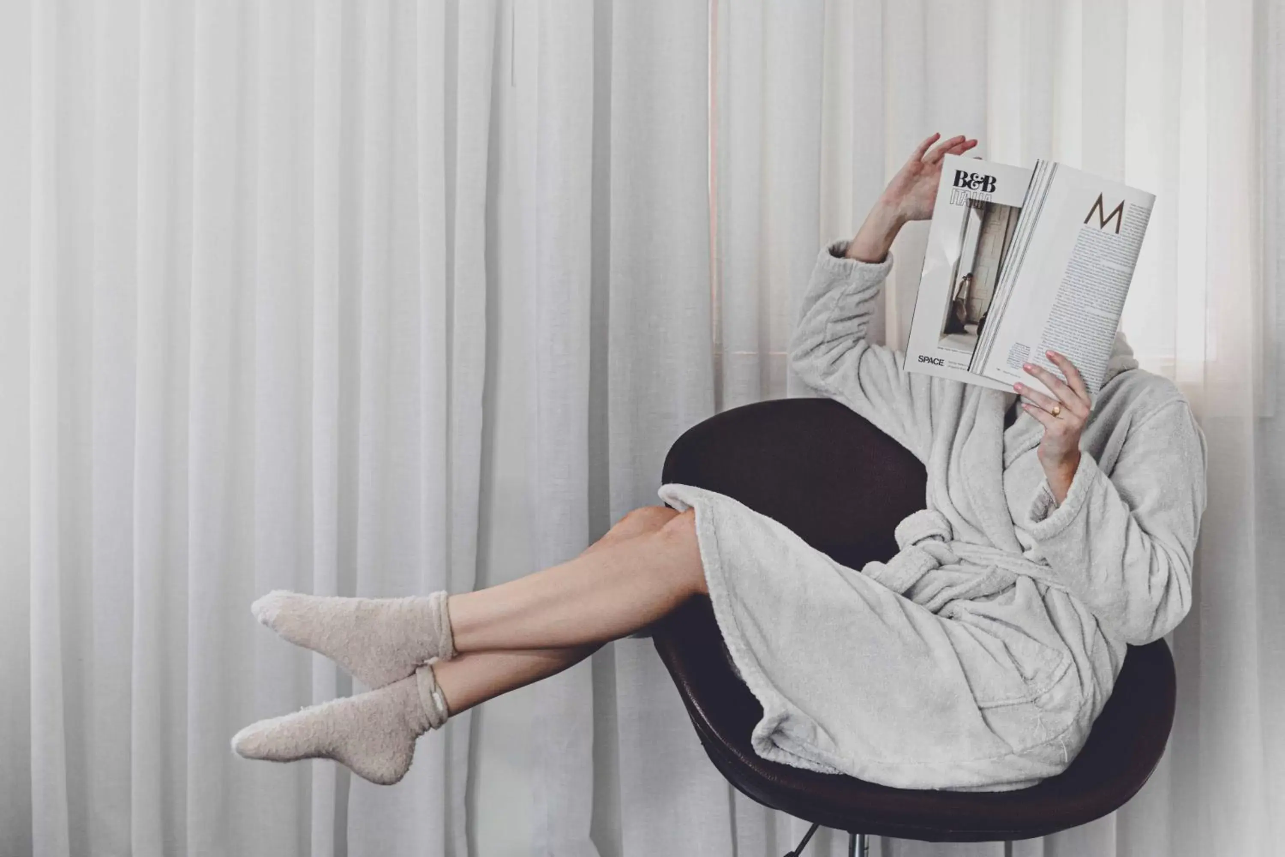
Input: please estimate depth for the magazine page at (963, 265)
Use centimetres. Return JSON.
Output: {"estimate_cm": 162.0}
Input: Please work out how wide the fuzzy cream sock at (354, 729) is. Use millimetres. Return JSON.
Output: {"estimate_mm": 96}
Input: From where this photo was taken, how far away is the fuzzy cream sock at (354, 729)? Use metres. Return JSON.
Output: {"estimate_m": 1.536}
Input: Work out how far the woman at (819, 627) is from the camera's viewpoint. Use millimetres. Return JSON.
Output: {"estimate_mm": 1542}
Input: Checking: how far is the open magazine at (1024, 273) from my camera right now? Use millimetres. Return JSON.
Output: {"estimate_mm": 1564}
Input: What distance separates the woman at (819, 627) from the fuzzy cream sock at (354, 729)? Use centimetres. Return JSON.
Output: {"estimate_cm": 56.0}
